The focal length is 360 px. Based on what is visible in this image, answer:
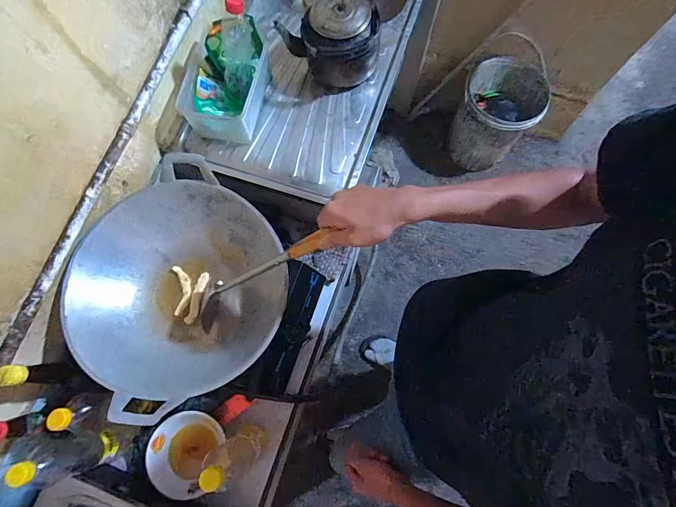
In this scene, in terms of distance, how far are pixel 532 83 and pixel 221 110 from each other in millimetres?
1248

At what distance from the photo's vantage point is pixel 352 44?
73.9 cm

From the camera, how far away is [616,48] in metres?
1.321

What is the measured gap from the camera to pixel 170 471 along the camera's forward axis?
72.1 cm

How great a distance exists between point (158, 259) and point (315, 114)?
0.464 metres

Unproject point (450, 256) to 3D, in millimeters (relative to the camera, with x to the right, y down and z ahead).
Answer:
(466, 11, 1483)

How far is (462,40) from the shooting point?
1420 mm

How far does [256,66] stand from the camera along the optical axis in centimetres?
82.9

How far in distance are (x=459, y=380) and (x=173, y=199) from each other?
598mm

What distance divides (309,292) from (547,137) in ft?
4.872

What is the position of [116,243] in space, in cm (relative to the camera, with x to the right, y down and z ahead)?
(-42.1, -1.9, 68.3)

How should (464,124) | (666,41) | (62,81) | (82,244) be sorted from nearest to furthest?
1. (62,81)
2. (82,244)
3. (464,124)
4. (666,41)

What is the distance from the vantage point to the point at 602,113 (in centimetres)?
176.9

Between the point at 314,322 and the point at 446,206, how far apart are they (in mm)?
496

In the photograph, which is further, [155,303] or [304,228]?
[304,228]

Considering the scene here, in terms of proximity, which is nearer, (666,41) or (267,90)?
(267,90)

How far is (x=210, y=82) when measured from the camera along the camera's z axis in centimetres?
80.6

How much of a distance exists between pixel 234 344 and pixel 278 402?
212mm

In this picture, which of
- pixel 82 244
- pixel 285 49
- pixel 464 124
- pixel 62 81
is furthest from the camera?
pixel 464 124

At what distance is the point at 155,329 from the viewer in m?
0.702

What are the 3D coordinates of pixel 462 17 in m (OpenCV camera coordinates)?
(0.457, -0.866, 1.316)

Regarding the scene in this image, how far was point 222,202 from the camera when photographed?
2.248ft
